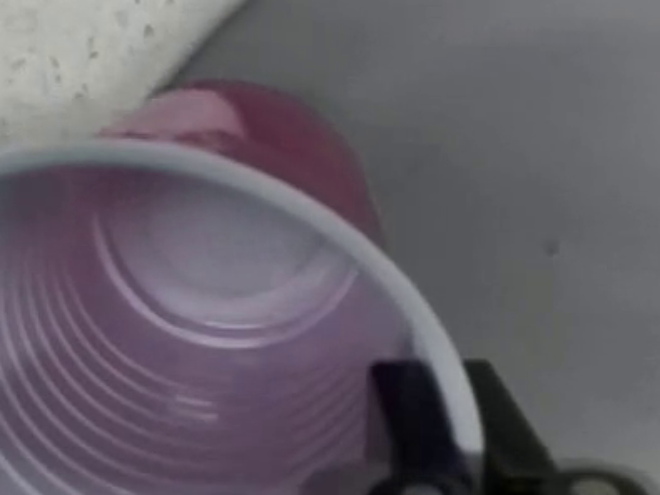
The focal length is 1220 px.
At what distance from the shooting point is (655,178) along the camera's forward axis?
281mm

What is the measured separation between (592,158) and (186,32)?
0.312ft

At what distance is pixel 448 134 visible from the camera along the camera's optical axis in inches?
10.97

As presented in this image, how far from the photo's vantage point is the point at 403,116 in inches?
10.93

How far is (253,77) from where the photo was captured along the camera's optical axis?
0.894 ft

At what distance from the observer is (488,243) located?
0.288 meters

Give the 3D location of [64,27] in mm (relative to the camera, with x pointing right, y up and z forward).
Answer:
(-61, 50, 275)

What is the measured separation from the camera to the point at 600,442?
0.304 metres

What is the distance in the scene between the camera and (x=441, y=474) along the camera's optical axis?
13.2cm

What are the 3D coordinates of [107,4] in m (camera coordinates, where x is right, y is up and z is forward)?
(-0.050, 0.054, 0.273)

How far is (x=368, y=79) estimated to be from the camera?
27.4 cm

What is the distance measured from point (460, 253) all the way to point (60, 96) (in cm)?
10.0

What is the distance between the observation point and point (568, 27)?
0.270 m

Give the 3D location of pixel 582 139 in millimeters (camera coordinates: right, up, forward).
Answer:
(55, 24, 279)
